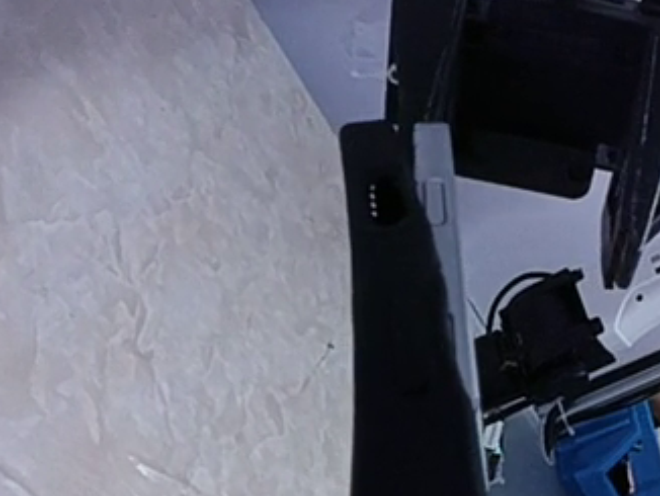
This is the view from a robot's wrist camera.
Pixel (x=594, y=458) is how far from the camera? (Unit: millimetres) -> 805
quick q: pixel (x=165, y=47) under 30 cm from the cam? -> No.
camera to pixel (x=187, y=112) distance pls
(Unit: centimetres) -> 43.4
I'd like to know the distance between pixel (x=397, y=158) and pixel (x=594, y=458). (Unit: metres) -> 0.798
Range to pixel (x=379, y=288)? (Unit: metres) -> 0.091
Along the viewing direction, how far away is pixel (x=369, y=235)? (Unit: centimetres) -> 10.1
